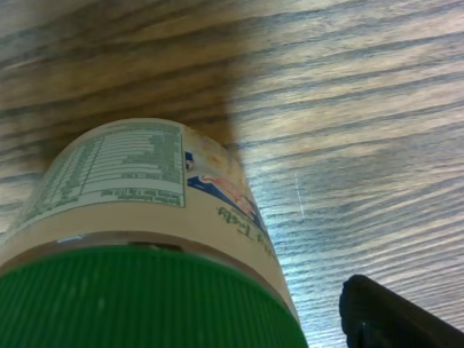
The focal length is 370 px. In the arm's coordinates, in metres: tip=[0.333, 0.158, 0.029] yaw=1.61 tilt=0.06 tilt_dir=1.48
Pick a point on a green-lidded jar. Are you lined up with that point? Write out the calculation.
Green-lidded jar: at (133, 199)
Where the gripper would land: (174, 214)
Gap right in the picture ~ -0.010 m
Gap up in the picture ~ 0.034 m
Picture right, in the arm's axes = (cos(yaw), sin(yaw)) = (cos(1.61), sin(1.61)) = (-0.039, 0.999)
Picture up, in the arm's axes = (-sin(yaw), cos(yaw)) = (-0.999, -0.039)
Move = gap right * picture right + gap up * picture up = -0.010 * (-0.039, 0.999) + 0.034 * (-0.999, -0.039) = (-0.034, -0.011) m
New position = tip + move = (0.333, 0.158) + (-0.034, -0.011) = (0.299, 0.147) m
Length of the move = sqrt((-0.034)**2 + (-0.011)**2) = 0.036 m
Lined up (within 0.02 m)? 0.036 >= 0.02, so no
